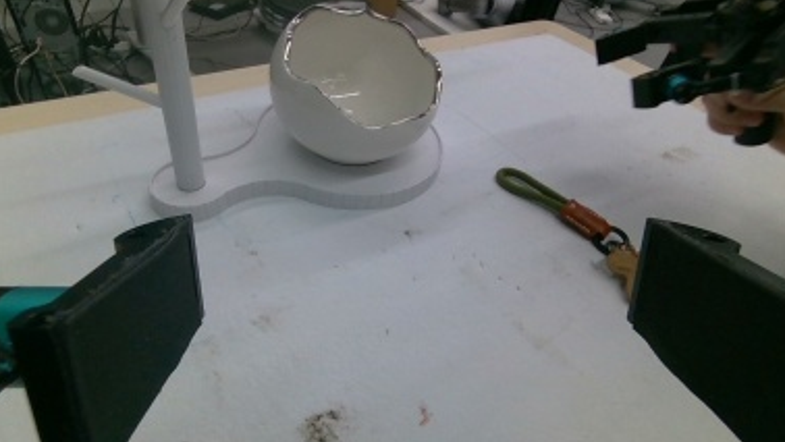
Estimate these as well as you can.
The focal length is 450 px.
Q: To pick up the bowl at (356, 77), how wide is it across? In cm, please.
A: The width across the bowl at (356, 77) works out to 13cm.
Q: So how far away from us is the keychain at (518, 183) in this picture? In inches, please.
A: The range from the camera to the keychain at (518, 183) is 16in.
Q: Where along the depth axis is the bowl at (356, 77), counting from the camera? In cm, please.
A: The bowl at (356, 77) has a depth from the camera of 40cm.
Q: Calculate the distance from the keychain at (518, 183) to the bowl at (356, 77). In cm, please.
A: The distance of the keychain at (518, 183) from the bowl at (356, 77) is about 17cm.
